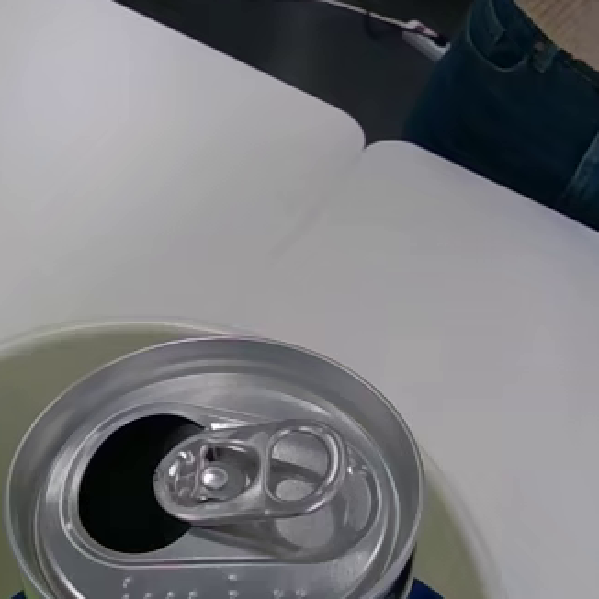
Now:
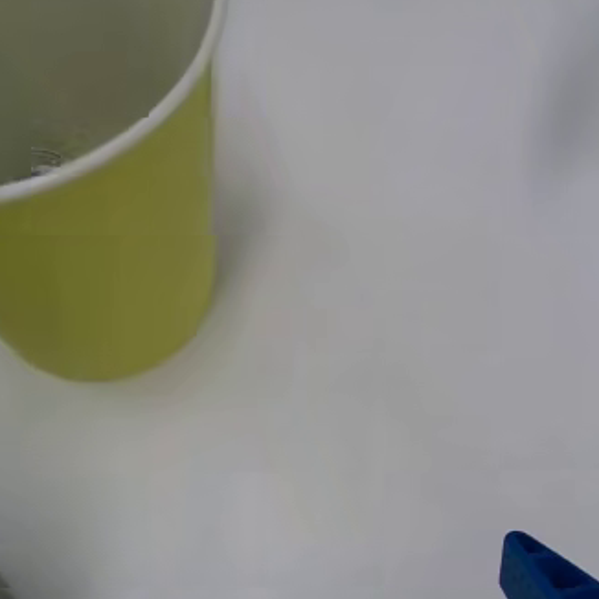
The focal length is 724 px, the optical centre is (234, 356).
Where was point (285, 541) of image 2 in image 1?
out of view
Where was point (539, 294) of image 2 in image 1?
out of view
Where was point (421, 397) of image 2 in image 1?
out of view
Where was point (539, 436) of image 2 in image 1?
out of view
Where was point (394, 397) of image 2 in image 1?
out of view
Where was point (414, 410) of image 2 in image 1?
out of view
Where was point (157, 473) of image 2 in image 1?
out of view
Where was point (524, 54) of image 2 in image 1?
out of view
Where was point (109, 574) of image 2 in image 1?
out of view
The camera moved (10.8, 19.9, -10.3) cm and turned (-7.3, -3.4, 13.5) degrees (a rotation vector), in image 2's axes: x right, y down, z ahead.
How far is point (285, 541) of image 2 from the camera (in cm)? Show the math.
In image 1: out of view, so can't triangulate
Depth by eye ≈ 42.5 cm
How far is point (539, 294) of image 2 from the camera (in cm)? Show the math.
In image 1: out of view, so can't triangulate
Depth by eye ≈ 47.9 cm
